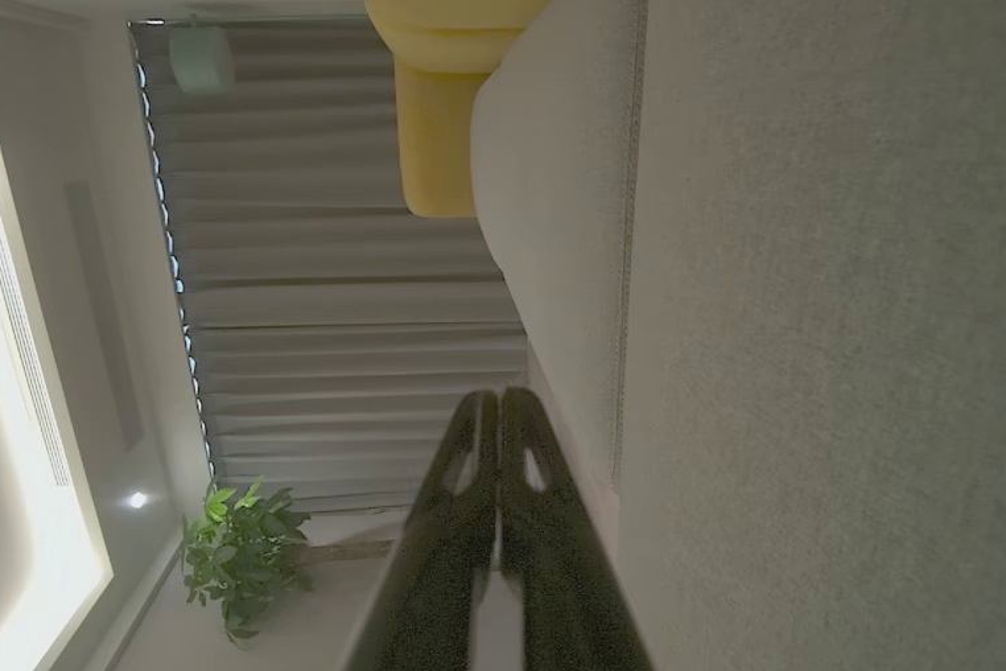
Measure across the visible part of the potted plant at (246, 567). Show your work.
Physical size ≈ 72.1 cm
Opposite edges: (241, 497), (251, 637)
Apparent size = sqrt((251 - 241)^2 + (637 - 497)^2) = 140 px
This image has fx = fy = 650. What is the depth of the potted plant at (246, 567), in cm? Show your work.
Distance from the camera = focal length * physical size / apparent size = 650 * 72.1 / 140 = 334.7 cm
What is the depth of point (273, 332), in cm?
393.5
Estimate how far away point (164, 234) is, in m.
3.580
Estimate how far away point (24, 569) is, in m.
2.432
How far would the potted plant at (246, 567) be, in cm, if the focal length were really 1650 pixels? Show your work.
Distance from the camera = focal length * physical size / apparent size = 1650 * 72.1 / 140 = 849.7 cm
